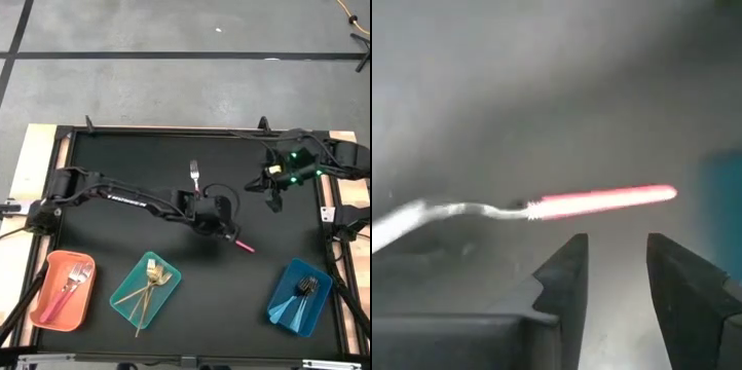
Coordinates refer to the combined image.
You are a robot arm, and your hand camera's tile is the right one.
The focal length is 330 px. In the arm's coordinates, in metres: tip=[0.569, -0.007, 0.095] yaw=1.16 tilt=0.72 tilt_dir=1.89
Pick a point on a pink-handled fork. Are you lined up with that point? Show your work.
Pink-handled fork: pixel (532, 209)
Where the gripper would land if lowered straight down: (520, 238)
Error right in the picture: about 0.006 m
Error up in the picture: about 0.016 m
Picture right, in the arm's axes = (cos(yaw), sin(yaw)) = (cos(1.16), sin(1.16)) = (0.399, 0.917)
Picture up, in the arm's axes = (-sin(yaw), cos(yaw)) = (-0.917, 0.399)
Move = error right * picture right + error up * picture up = 0.006 * (0.399, 0.917) + 0.016 * (-0.917, 0.399) = (-0.012, 0.012) m
New position = tip + move = (0.569, -0.007) + (-0.012, 0.012) = (0.557, 0.005) m
Distance to move = sqrt((-0.012)^2 + 0.012^2) = 0.017 m
Lined up (within 0.02 m)? 0.017 < 0.02, so yes
